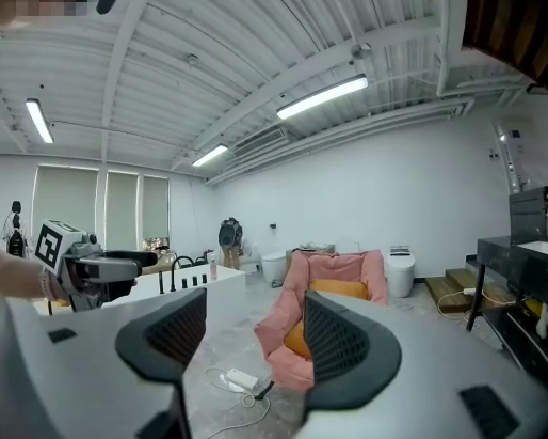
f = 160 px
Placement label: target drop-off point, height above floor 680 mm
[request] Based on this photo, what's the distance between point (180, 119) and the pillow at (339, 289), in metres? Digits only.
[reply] 3.07
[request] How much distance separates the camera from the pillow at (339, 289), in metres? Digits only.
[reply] 0.89
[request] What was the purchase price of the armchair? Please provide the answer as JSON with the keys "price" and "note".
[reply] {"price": null, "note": "The price cannot be determined from the photo."}
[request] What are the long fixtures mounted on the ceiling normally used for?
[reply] Lighting the room.
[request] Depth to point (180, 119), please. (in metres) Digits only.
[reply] 2.12
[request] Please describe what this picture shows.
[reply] The picture shows a wide-angle view from a gripper of a white-walled room with a pink armchair, white and black furnishings, window blinds and bright ceiling lights, with another gripper device visible on the left.
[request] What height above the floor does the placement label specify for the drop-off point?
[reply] 680 mm
